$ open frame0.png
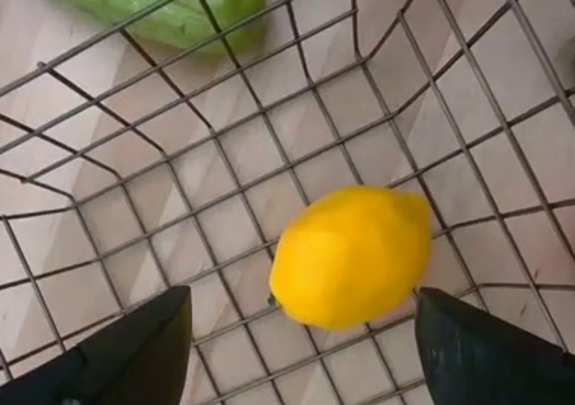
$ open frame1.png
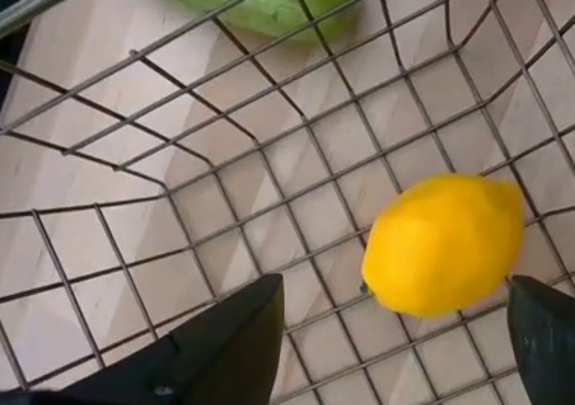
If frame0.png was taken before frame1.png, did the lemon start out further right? No.
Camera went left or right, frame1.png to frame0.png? Right.
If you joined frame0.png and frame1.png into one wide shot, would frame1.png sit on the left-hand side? Yes.
